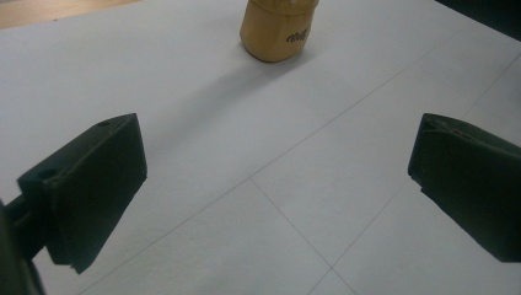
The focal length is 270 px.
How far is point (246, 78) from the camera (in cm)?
29.9
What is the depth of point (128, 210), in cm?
19.3
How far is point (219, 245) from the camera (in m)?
0.189
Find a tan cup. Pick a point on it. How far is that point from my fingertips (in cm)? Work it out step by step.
Where the fingertips would meet: at (272, 136), depth ≈ 10.8 cm
Tan cup: at (278, 31), depth ≈ 28.6 cm
Forward = object depth − fingertip depth = 28.6 − 10.8 = 17.8 cm
Right of the fingertips ≈ 1.4 cm
Down from the fingertips ≈ -12.1 cm
Distance = √(forward² + right² + down²) = √(17.8² + 1.4² + (-12.1)²) = 21.6 cm
